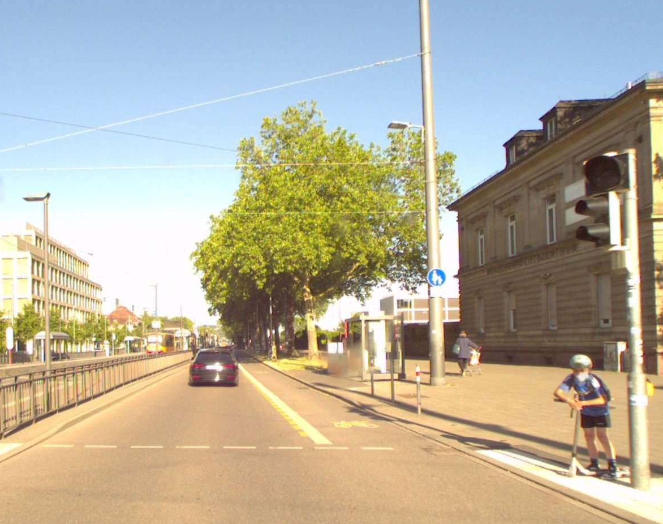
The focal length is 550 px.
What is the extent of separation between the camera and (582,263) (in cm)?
2533

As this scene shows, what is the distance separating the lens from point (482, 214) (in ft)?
113

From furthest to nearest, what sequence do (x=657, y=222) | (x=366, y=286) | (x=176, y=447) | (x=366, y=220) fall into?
(x=366, y=286), (x=366, y=220), (x=657, y=222), (x=176, y=447)

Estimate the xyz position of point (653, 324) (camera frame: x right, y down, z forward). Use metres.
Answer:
(10.58, 2.28, 21.46)

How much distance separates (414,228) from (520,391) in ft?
80.2

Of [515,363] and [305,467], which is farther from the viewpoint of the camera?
[515,363]

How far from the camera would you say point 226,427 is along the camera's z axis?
9.62m

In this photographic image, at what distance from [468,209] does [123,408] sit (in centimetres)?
2791

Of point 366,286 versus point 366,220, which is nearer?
point 366,220

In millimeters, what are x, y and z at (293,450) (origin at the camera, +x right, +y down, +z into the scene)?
(-561, 2616, 7547)

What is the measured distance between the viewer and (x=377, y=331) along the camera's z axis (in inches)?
986

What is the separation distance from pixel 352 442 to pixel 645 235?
17258mm

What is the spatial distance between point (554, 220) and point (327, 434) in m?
22.2

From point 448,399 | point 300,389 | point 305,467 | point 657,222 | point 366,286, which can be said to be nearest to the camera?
point 305,467

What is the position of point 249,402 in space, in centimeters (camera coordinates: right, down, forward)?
(-221, 364, 1410)

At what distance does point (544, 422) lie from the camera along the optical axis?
35.7ft

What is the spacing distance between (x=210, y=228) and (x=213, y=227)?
335 mm

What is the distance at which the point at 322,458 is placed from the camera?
23.3ft

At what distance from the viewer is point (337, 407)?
13.6 meters

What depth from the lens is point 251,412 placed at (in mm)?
11978

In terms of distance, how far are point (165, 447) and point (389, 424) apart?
4.88 m

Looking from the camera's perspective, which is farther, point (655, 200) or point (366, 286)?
point (366, 286)

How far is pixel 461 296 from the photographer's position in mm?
36685
